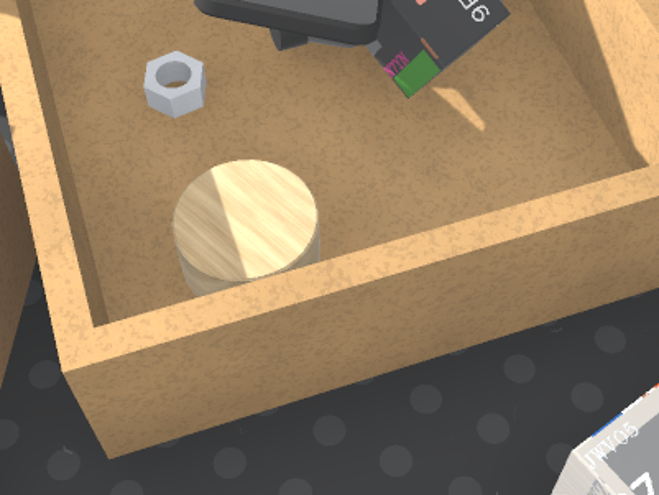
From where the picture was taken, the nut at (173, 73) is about 0.488 m away.
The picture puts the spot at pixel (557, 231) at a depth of 0.362 m.
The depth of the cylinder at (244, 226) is 0.413 m.
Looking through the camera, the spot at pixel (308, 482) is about 0.389 m away.
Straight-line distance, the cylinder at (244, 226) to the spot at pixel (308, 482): 0.102 m.
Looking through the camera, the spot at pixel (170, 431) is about 0.393 m away.
